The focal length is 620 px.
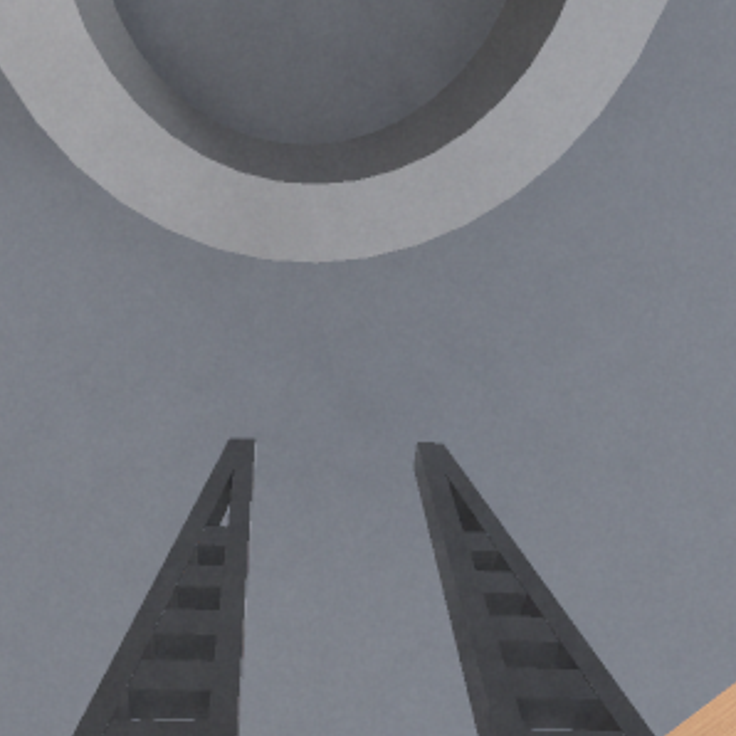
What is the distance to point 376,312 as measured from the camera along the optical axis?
0.148m

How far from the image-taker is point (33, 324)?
13.5 cm

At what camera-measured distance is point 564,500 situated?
0.196m

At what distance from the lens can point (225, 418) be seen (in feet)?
0.525

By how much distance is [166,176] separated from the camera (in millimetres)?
96

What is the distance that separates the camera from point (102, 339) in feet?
0.460

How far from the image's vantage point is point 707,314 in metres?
0.163

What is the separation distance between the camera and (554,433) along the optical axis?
0.588 feet

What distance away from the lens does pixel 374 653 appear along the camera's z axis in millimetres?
229
